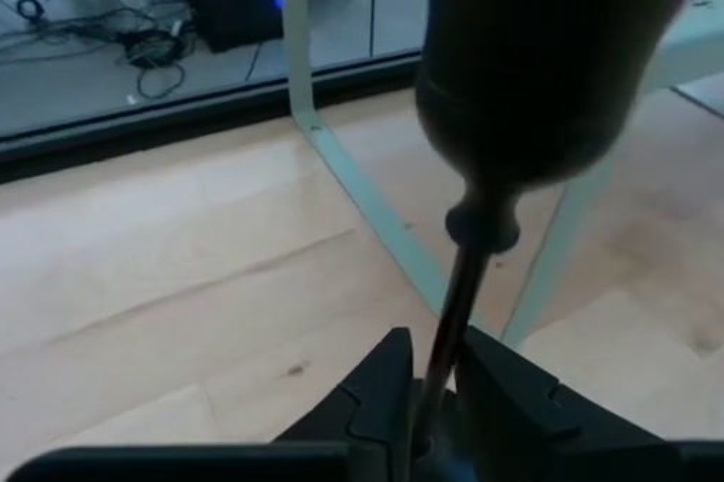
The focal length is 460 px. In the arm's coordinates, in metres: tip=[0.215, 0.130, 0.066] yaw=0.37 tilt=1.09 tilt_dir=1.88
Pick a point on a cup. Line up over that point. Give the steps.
Cup: pixel (539, 100)
Spot straight below the gripper: (428, 342)
Offset right in the image ~ 0.003 m
Offset up in the image ~ -0.004 m
Image right, in the arm's axes = (cos(yaw), sin(yaw)) = (cos(0.37), sin(0.37)) = (0.932, 0.362)
Image up, in the arm's axes = (-sin(yaw), cos(yaw)) = (-0.362, 0.932)
Move = offset right * image right + offset up * image up = 0.003 * (0.932, 0.362) + (-0.004) * (-0.362, 0.932) = (0.004, -0.003) m
Target = tip + move = (0.215, 0.130) + (0.004, -0.003) = (0.219, 0.127) m
Distance to move = sqrt(0.004**2 + (-0.003)**2) = 0.005 m
Already lined up (within 0.02 m)? 0.005 < 0.02, so yes
